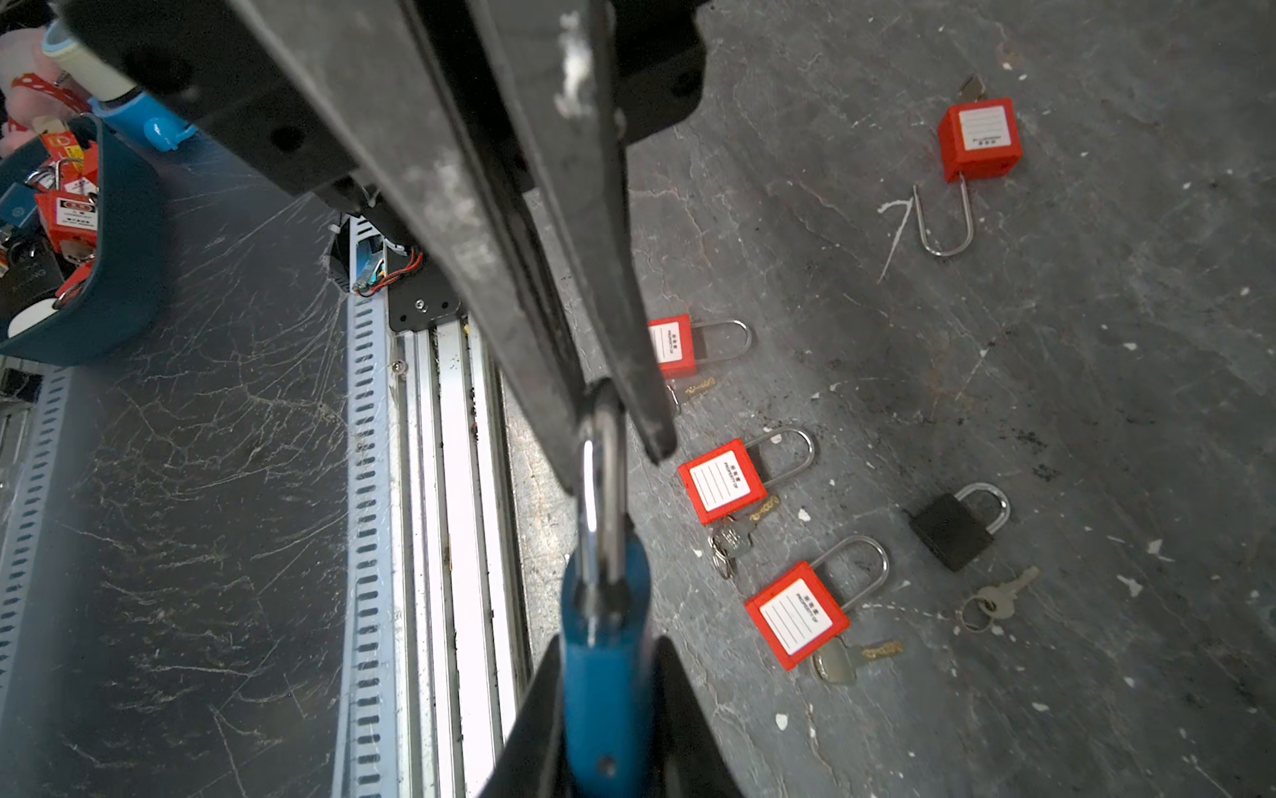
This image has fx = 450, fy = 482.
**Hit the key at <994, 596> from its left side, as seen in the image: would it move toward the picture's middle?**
no

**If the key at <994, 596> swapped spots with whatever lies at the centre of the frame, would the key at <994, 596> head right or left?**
left

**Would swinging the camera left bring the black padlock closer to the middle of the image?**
no

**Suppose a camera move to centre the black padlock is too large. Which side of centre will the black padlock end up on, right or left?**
left

